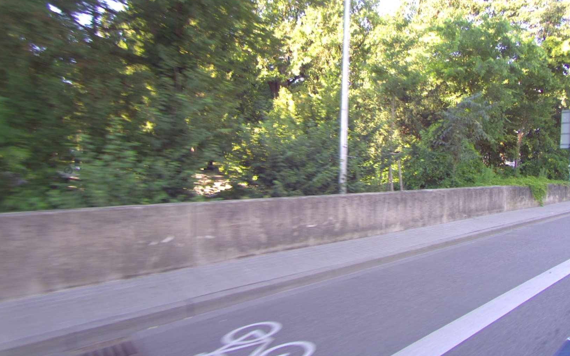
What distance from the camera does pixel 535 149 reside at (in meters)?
19.7

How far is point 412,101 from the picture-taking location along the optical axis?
530 inches

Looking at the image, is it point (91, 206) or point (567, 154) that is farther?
point (567, 154)

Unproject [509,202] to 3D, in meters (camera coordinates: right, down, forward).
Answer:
(6.91, 0.72, 10.39)

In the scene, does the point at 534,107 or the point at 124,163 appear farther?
the point at 534,107

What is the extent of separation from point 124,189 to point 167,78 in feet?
8.52

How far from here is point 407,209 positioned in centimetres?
732

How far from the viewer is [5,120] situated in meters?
4.38

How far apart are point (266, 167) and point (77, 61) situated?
10.7ft

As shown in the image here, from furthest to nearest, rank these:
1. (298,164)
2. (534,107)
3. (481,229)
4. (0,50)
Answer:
(534,107)
(481,229)
(298,164)
(0,50)

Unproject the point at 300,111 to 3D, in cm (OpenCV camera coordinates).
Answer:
(45, -187, 1007)

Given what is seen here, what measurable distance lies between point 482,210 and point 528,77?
9215 millimetres

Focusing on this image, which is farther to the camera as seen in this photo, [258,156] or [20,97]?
[258,156]

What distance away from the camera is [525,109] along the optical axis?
15.1m

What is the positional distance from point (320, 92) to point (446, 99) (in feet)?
28.3

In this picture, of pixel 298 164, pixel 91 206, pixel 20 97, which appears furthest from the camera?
pixel 298 164

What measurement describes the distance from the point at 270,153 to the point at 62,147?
3026 mm

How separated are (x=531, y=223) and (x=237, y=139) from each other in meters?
7.92

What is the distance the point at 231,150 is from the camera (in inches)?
246

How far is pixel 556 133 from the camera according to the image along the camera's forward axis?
17859mm

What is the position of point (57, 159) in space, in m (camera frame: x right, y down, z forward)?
(-3.11, -0.25, 4.89)

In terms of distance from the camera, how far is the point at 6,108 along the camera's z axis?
4.65 meters

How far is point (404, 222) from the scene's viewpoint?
7262mm
